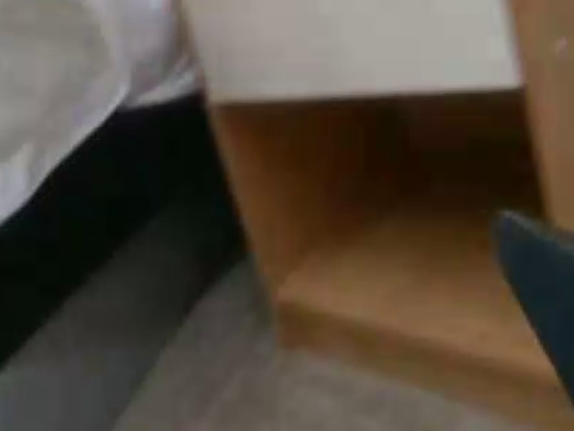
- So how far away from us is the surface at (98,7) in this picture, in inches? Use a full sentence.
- The camera sees the surface at (98,7) at a depth of 25.7 inches.
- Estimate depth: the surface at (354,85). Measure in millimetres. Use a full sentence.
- The surface at (354,85) appears at a camera distance of 643 millimetres.
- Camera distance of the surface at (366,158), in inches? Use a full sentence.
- The distance from the camera to the surface at (366,158) is 38.1 inches.
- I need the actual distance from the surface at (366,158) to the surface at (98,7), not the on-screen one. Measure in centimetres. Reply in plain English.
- Straight-line distance, the surface at (366,158) to the surface at (98,7): 43.7 centimetres.
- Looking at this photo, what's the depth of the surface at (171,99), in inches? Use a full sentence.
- Relative to the camera, the surface at (171,99) sits at a depth of 32.6 inches.
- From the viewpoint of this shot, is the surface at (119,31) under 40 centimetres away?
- no
